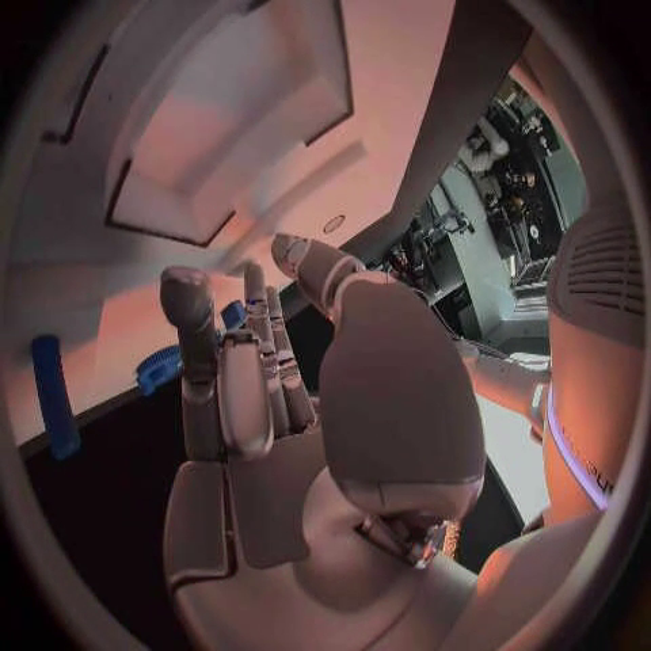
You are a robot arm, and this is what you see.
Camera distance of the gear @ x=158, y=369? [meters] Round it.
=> 0.16 m.
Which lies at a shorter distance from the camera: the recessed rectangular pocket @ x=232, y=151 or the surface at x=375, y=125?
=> the recessed rectangular pocket @ x=232, y=151
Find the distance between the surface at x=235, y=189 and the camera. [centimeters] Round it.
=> Its depth is about 5 cm.
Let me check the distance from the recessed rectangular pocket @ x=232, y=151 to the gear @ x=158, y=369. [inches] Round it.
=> Just about 9 in.
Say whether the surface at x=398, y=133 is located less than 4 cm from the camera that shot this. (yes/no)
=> No.
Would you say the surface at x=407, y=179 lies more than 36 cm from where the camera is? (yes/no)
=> No.
